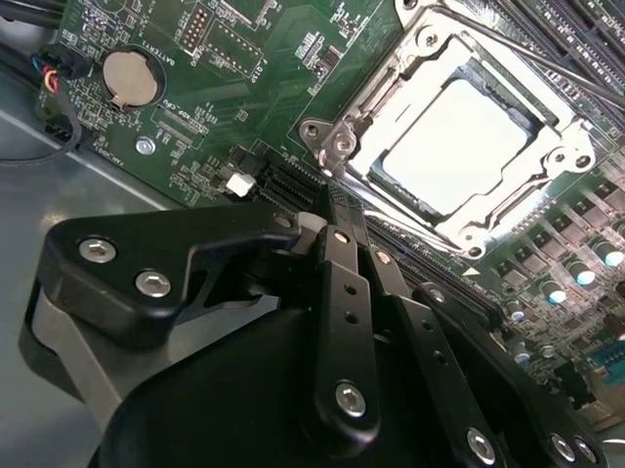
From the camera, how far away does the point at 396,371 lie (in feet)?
0.27

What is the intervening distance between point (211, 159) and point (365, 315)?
0.11 meters

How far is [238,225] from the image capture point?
0.326ft

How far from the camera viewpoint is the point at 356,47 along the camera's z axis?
0.14 meters

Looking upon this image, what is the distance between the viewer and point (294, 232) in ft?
0.36

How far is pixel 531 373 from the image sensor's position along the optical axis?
223 millimetres

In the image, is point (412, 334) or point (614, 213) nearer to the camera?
point (412, 334)

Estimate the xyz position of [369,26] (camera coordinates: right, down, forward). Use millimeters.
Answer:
(20, -71, 134)

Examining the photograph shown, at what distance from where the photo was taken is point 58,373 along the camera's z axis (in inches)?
3.04

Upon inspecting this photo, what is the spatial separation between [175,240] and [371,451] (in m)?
0.06

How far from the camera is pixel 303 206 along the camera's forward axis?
0.17 meters

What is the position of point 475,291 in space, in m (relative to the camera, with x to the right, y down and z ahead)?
(0.081, 0.029, 0.189)

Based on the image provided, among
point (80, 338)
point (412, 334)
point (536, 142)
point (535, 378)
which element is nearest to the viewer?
point (80, 338)

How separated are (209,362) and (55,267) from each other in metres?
0.03

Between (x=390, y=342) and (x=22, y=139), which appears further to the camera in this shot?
(x=22, y=139)

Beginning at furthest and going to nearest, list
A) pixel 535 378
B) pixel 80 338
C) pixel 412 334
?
pixel 535 378
pixel 412 334
pixel 80 338

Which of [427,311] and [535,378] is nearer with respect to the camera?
[427,311]

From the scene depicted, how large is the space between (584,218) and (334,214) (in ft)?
0.36

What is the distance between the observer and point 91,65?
14.6 centimetres

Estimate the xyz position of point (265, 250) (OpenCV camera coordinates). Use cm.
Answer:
(-1.2, 0.5, 10.4)

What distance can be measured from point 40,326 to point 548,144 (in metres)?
0.17

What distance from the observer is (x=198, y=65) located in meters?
0.14

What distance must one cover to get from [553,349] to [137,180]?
0.23 meters
